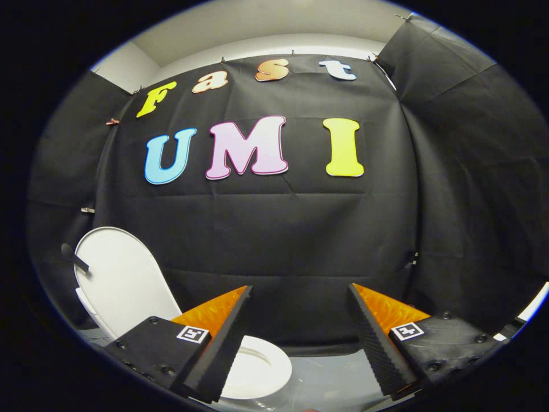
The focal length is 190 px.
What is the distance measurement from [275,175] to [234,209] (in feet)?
0.710

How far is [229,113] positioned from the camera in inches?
31.59

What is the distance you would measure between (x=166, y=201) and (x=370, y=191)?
2.928 ft

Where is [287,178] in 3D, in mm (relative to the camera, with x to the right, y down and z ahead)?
(47, -119, 707)

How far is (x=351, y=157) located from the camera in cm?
67.6

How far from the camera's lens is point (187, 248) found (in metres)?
0.735

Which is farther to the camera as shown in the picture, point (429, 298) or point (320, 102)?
point (320, 102)

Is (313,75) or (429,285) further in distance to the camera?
(313,75)

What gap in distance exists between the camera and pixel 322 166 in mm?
692

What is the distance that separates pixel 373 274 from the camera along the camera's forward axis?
1.976 feet

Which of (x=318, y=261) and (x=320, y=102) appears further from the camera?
(x=320, y=102)

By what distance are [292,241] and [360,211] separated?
0.937ft

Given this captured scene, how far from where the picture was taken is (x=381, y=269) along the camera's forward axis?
60.1cm

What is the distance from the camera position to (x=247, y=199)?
72.0 centimetres

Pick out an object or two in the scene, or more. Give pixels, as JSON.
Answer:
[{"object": "white seat ring", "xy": [265, 372]}, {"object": "white strip", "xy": [536, 303]}, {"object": "pale glossy floor", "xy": [325, 380]}, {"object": "small dark handle", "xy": [73, 258]}]

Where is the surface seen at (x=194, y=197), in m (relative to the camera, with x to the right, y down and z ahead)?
(-0.349, -0.046, 0.760)

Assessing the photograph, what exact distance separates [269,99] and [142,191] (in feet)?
2.745

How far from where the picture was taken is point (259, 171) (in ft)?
2.389
